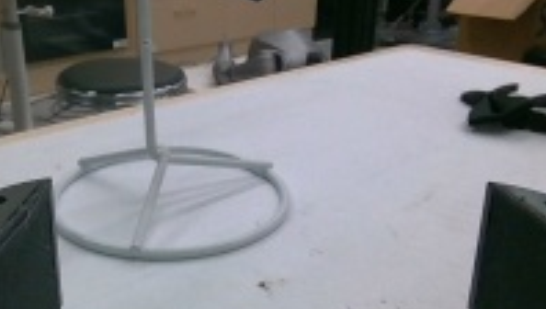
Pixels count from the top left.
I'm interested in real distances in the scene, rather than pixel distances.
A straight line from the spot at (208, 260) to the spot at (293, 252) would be 1.7 inches long.
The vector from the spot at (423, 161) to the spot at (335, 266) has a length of 6.1 inches.
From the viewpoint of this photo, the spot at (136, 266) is 10.8 inches away.
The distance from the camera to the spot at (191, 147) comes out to 16.0 inches.
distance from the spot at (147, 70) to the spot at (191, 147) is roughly 4.1 inches
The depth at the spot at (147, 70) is 12.2 inches.
